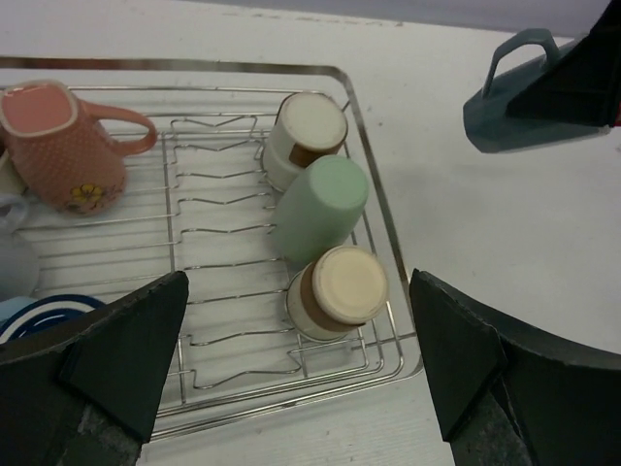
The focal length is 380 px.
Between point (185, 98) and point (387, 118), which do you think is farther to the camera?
point (387, 118)

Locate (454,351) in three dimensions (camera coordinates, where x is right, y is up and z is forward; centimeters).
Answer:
(3.9, -3.3, 10.6)

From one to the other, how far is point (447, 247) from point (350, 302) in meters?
0.225

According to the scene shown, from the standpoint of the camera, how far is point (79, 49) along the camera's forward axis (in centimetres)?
45.4

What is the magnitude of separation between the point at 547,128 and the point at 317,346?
0.952 ft

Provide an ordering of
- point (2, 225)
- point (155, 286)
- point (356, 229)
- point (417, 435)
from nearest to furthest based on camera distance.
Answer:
1. point (155, 286)
2. point (2, 225)
3. point (417, 435)
4. point (356, 229)

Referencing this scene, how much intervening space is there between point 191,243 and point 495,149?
1.088 feet

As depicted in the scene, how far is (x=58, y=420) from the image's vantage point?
7.5 centimetres

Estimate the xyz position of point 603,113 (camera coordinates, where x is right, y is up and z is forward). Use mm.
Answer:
(204, 88, 266)

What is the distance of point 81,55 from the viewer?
17.76 inches

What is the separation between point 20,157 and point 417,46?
0.562 metres

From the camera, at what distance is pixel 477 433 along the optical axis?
0.092m

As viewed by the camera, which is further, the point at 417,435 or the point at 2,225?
the point at 417,435

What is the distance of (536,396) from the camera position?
0.070 meters

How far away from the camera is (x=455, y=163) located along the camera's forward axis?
0.524 metres

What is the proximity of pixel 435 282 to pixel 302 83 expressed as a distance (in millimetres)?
453

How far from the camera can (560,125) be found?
1.029ft

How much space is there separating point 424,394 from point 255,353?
0.587ft

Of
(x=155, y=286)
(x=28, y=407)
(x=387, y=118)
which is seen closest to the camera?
(x=28, y=407)

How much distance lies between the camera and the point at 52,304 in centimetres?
24.3

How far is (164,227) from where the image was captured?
0.395 metres

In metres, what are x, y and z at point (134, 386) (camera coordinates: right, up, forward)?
(-0.051, -0.042, 0.105)

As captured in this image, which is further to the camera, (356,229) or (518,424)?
(356,229)
